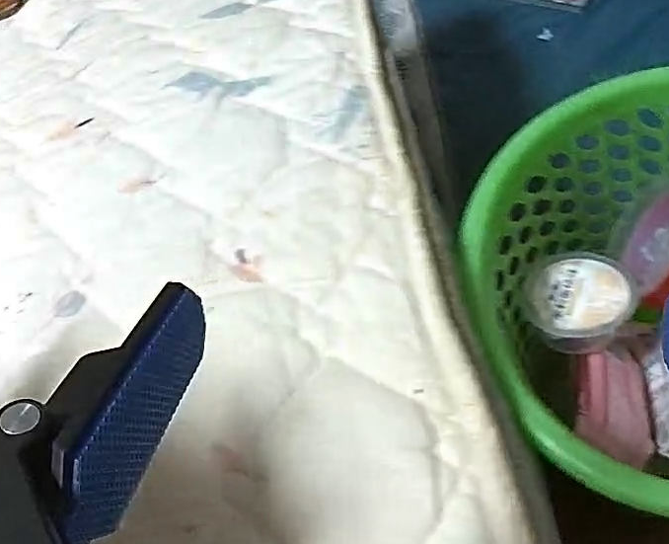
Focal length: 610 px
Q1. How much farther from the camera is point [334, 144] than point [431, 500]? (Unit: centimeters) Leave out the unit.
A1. 12

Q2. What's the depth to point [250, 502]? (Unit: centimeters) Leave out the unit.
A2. 22

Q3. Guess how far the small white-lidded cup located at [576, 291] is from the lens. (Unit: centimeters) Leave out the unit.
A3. 34

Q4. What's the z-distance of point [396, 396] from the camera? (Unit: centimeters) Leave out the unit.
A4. 23

